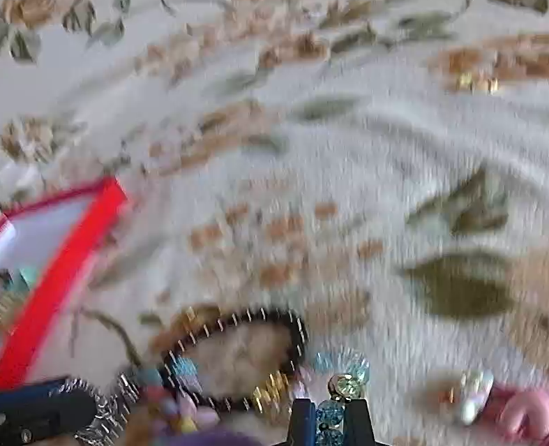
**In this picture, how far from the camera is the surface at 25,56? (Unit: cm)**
~57.2 cm

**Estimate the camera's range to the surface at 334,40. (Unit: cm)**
~46.1 cm

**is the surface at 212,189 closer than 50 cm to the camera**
yes

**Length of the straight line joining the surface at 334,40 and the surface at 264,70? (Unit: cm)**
~8.7 cm

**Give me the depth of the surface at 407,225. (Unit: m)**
~0.211 m

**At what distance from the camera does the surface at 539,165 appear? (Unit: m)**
~0.204 m

